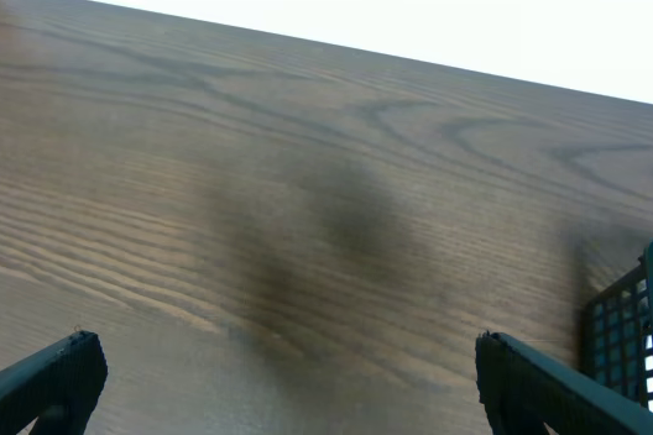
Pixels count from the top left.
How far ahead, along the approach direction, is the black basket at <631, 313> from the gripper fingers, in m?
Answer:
0.139
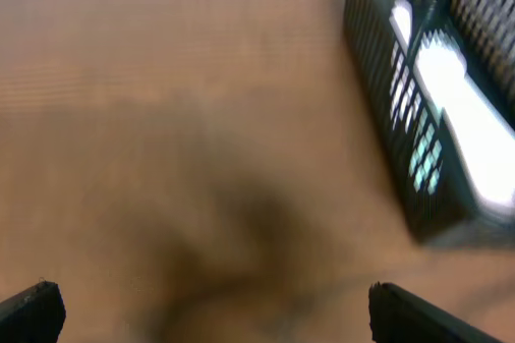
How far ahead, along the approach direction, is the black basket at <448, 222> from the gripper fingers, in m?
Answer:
0.099
